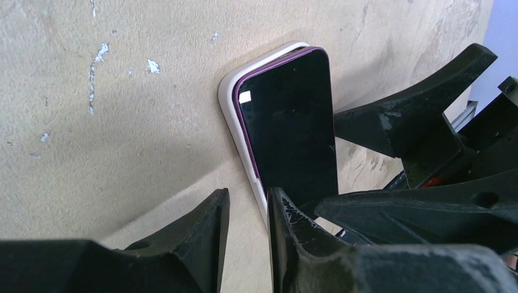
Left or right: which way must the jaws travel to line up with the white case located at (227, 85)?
left
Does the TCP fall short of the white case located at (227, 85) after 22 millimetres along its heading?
yes
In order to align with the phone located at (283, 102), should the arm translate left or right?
right
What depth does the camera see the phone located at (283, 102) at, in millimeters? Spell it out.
one hundred seventy millimetres
